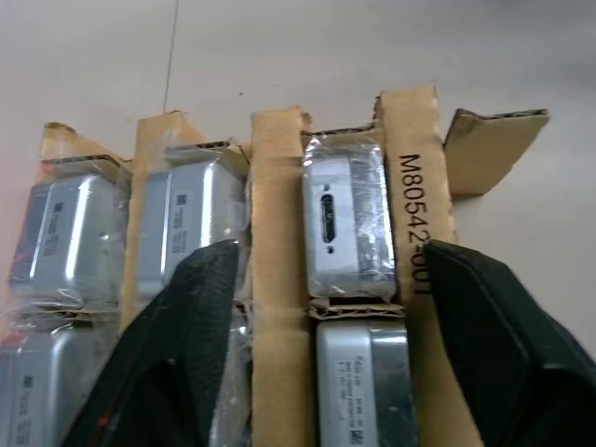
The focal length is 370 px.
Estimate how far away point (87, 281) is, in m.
0.106
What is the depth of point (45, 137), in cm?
12.9
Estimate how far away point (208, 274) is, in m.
0.086
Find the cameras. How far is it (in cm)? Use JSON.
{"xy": [345, 215], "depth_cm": 9.9}
